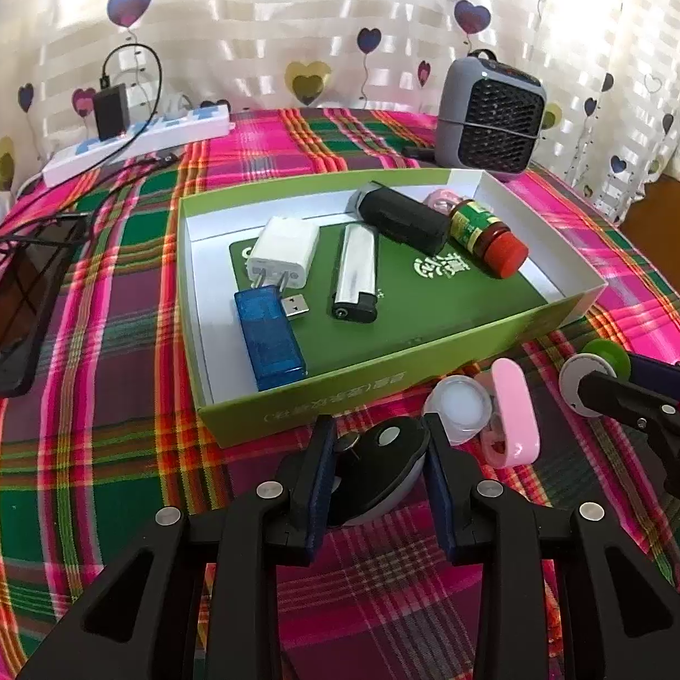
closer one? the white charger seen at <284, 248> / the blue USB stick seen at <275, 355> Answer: Going with the blue USB stick.
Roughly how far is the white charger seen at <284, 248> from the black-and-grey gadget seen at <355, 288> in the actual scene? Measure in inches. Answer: It's about 1.7 inches.
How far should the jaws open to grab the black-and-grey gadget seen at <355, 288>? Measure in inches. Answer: I'd say 0.8 inches.
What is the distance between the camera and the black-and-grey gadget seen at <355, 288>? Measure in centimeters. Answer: Somewhere near 17.6 centimeters.
